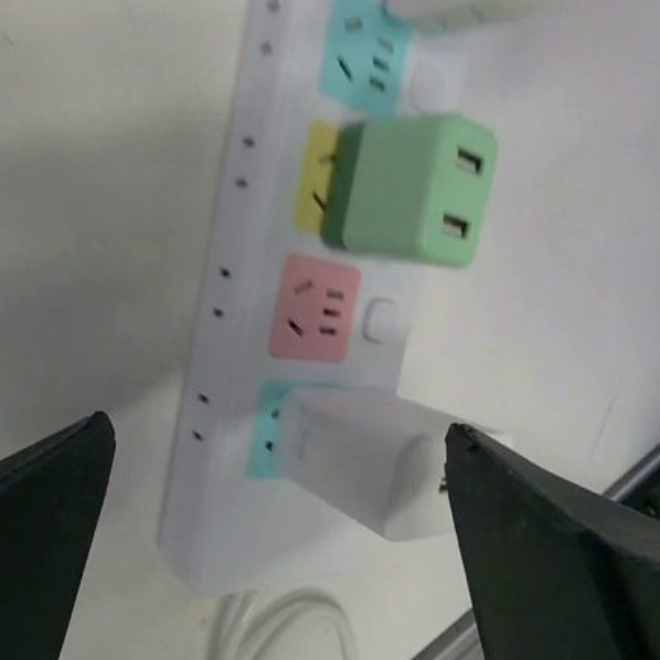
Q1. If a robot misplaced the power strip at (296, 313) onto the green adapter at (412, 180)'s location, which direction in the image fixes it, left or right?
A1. left

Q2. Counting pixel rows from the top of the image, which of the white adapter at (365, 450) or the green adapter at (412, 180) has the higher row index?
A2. the white adapter

